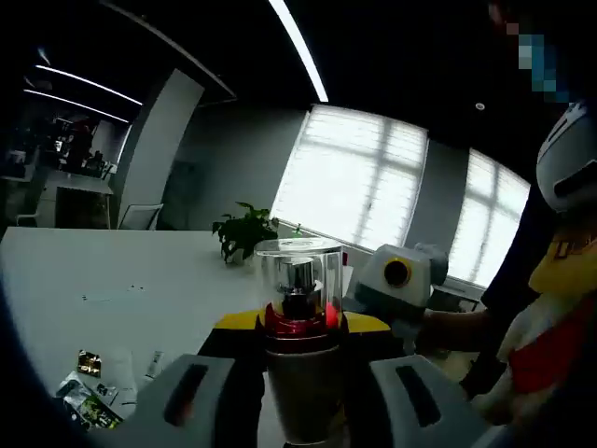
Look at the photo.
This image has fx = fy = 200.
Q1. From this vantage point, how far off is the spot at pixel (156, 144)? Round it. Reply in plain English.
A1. Close to 2.0 m.

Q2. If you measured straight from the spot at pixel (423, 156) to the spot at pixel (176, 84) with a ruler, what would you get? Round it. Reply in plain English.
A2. I'd say 3.6 m.

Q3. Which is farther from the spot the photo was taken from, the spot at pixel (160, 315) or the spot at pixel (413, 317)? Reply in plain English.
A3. It's the spot at pixel (160, 315).

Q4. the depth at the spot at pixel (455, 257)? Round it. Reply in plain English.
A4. Approximately 2.0 m.

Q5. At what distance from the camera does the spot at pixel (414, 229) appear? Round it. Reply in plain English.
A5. It's 2.2 m away.

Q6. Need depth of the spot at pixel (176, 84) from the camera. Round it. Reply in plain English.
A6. I'd estimate 1.9 m.

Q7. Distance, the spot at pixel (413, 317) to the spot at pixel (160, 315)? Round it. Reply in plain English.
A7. Somewhere around 0.6 m.

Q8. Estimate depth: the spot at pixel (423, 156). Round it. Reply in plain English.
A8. 2.2 m, roughly.

